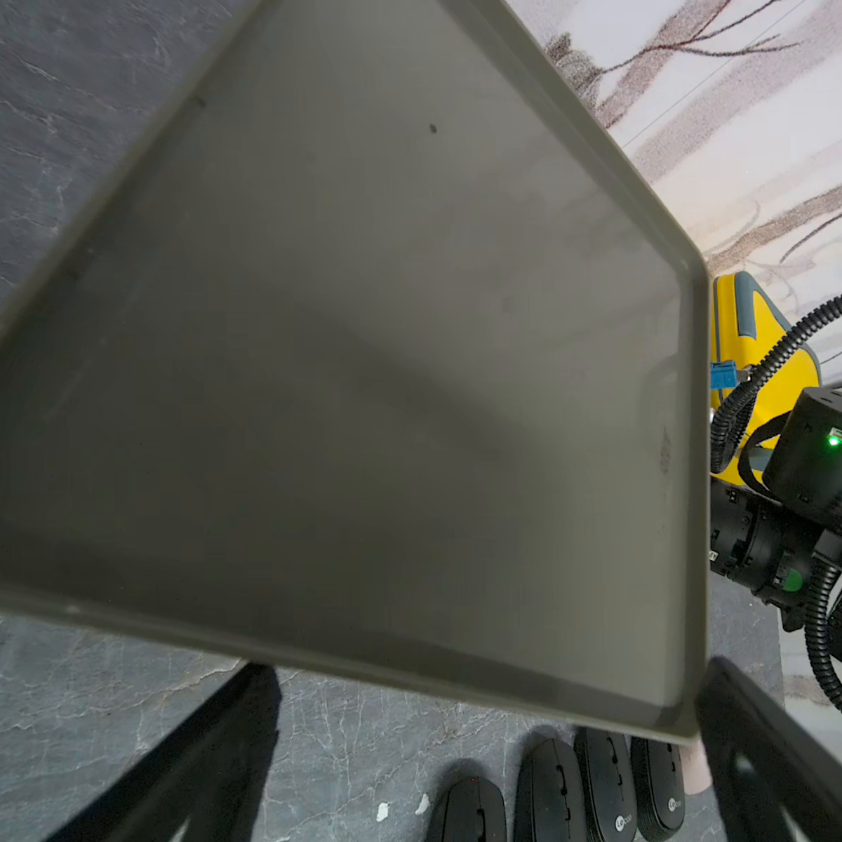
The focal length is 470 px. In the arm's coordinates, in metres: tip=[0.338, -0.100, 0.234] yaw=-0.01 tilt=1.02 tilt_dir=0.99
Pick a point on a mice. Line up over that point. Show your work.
Mice: pixel (551, 808)
Where the gripper would land: (434, 671)
Gap right in the image ≈ 0.242 m
Gap up in the image ≈ -0.127 m
Image right, in the arm's axes = (cos(yaw), sin(yaw)) = (cos(-0.01), sin(-0.01)) = (1.000, -0.010)
Image up, in the arm's axes = (-sin(yaw), cos(yaw)) = (0.010, 1.000)
Move = gap right × image right + gap up × image up = 0.242 × (1.000, -0.010) + (-0.127) × (0.010, 1.000) = (0.241, -0.129) m
Target = tip + move = (0.338, -0.100) + (0.241, -0.129) = (0.579, -0.229) m
Distance to move = √(0.241² + (-0.129)²) = 0.273 m
Lined up to begin with (within 0.02 m)? 0.273 ≥ 0.02, so no
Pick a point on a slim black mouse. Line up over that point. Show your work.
Slim black mouse: pixel (602, 746)
Where the gripper would land: (434, 671)
Gap right in the image ≈ 0.313 m
Gap up in the image ≈ -0.102 m
Image right, in the arm's axes = (cos(yaw), sin(yaw)) = (cos(-0.01), sin(-0.01)) = (1.000, -0.010)
Image up, in the arm's axes = (-sin(yaw), cos(yaw)) = (0.010, 1.000)
Move = gap right × image right + gap up × image up = 0.313 × (1.000, -0.010) + (-0.102) × (0.010, 1.000) = (0.312, -0.105) m
Target = tip + move = (0.338, -0.100) + (0.312, -0.105) = (0.650, -0.205) m
Distance to move = √(0.312² + (-0.105)²) = 0.329 m
Lined up to begin with (within 0.02 m)? 0.329 ≥ 0.02, so no
